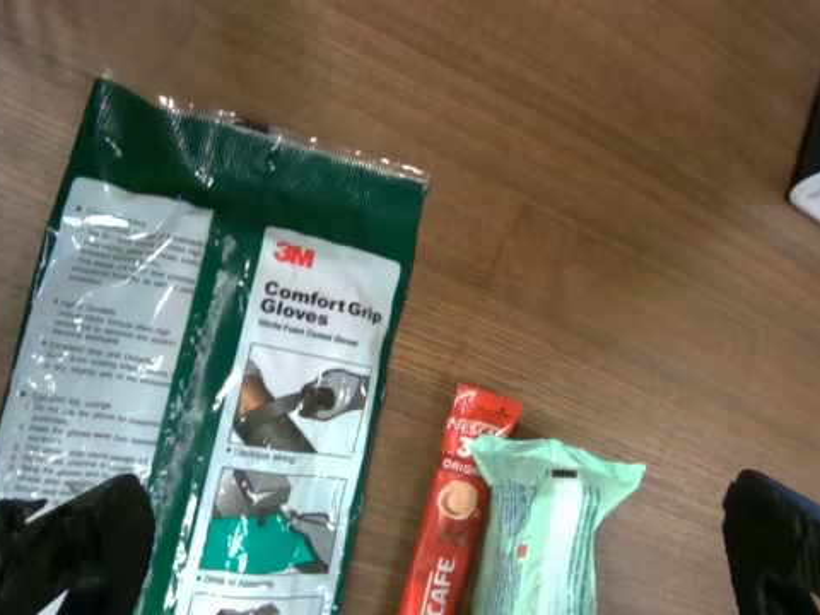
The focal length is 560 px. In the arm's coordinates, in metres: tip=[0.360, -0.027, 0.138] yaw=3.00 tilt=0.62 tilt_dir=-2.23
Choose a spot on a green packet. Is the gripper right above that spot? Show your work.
Green packet: pixel (222, 272)
Where the gripper would land: (326, 416)
Gap right in the image ≈ -0.041 m
Gap up in the image ≈ 0.056 m
Image right, in the arm's axes = (cos(yaw), sin(yaw)) = (cos(3.00), sin(3.00)) = (-0.990, 0.141)
Image up, in the arm's axes = (-sin(yaw), cos(yaw)) = (-0.141, -0.990)
Move = gap right × image right + gap up × image up = -0.041 × (-0.990, 0.141) + 0.056 × (-0.141, -0.990) = (0.033, -0.061) m
New position = tip + move = (0.360, -0.027) + (0.033, -0.061) = (0.393, -0.088) m
Distance to move = √(0.033² + (-0.061)²) = 0.069 m
Lined up (within 0.02 m)? 0.069 ≥ 0.02, so no
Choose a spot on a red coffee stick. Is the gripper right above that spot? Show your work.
Red coffee stick: pixel (484, 410)
Where the gripper would land: (326, 416)
Gap right in the image ≈ 0.072 m
Gap up in the image ≈ 0.001 m
Image right, in the arm's axes = (cos(yaw), sin(yaw)) = (cos(3.00), sin(3.00)) = (-0.990, 0.141)
Image up, in the arm's axes = (-sin(yaw), cos(yaw)) = (-0.141, -0.990)
Move = gap right × image right + gap up × image up = 0.072 × (-0.990, 0.141) + 0.001 × (-0.141, -0.990) = (-0.071, 0.009) m
New position = tip + move = (0.360, -0.027) + (-0.071, 0.009) = (0.289, -0.018) m
Distance to move = √((-0.071)² + 0.009²) = 0.072 m
Lined up (within 0.02 m)? 0.072 ≥ 0.02, so no
